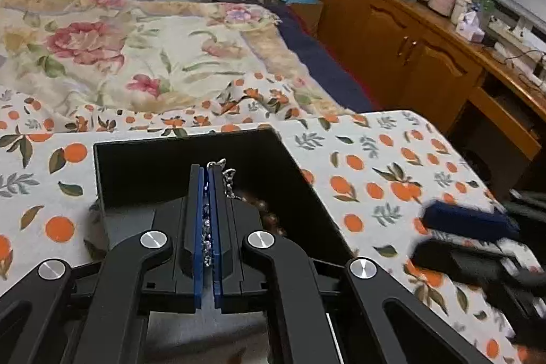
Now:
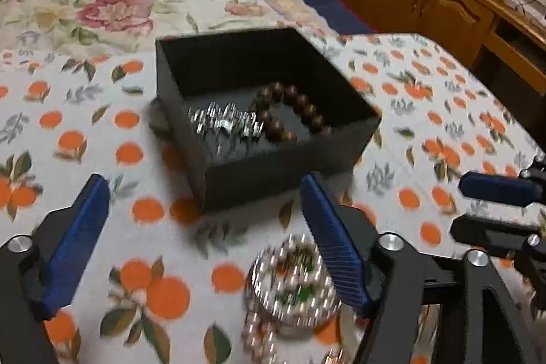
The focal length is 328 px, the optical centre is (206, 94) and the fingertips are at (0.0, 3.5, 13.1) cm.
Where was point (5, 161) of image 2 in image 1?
out of view
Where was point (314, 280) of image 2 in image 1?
out of view
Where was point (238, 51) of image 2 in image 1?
[193, 156]
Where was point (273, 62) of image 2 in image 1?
[235, 166]
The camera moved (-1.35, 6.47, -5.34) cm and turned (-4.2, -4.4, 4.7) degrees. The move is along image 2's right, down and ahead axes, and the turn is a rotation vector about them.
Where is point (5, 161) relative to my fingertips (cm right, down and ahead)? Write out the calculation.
Match in image 1: out of view, so can't triangulate
Estimated depth ≈ 21.4 cm
Right of the camera ≈ -15.5 cm
Down from the camera ≈ 5.2 cm
Offset = (right, down, depth) - fingertips = (-15.5, 5.2, 21.4) - (0.0, 3.5, 13.1) = (-15.5, 1.7, 8.3) cm
If I closed now, would that point be between the fingertips? no
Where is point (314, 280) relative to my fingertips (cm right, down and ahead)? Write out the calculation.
Match in image 1: out of view, so can't triangulate
Estimated depth ≈ 15.5 cm
Right of the camera ≈ 6.1 cm
Down from the camera ≈ 10.4 cm
Offset = (right, down, depth) - fingertips = (6.1, 10.4, 15.5) - (0.0, 3.5, 13.1) = (6.1, 6.9, 2.4) cm
If I closed now, would that point be between the fingertips? no
